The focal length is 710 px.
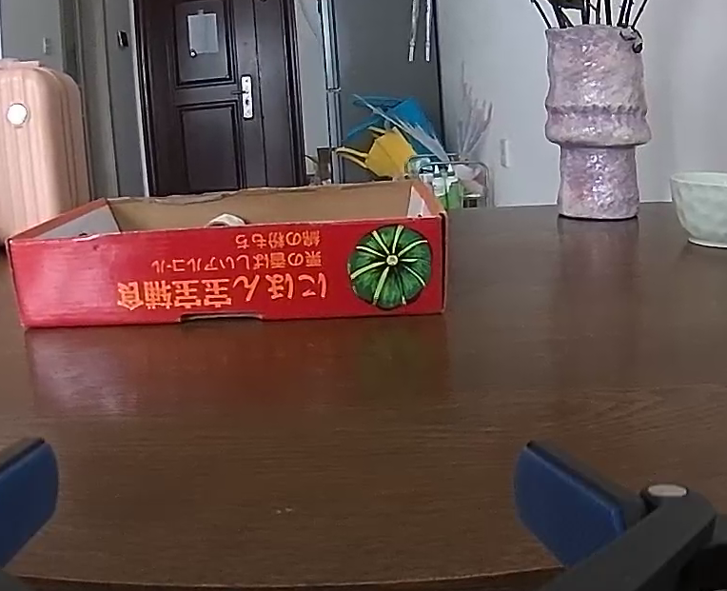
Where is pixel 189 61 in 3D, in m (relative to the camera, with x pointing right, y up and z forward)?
(-1.229, 1.688, 4.799)

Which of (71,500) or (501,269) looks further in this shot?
(501,269)

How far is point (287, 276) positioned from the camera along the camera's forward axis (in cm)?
48.9

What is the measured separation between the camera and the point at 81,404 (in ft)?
1.193

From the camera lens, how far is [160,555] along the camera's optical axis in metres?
0.235

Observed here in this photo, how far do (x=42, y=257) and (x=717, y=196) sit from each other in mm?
615

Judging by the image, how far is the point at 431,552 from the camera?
0.775ft

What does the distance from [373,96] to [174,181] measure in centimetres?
223.7

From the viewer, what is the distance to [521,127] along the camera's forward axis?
1957mm

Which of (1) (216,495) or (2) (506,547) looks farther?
(1) (216,495)

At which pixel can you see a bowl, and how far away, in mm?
(719, 209), 646 mm

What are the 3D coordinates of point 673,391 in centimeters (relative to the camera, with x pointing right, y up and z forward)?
(16.5, -5.1, 34.8)

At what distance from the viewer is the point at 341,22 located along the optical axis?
3201mm

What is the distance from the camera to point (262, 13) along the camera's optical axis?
15.566 feet

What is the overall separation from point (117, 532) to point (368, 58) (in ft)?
10.658

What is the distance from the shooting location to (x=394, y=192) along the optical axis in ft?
2.260

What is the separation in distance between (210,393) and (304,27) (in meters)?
4.834

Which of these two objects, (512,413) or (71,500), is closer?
(71,500)
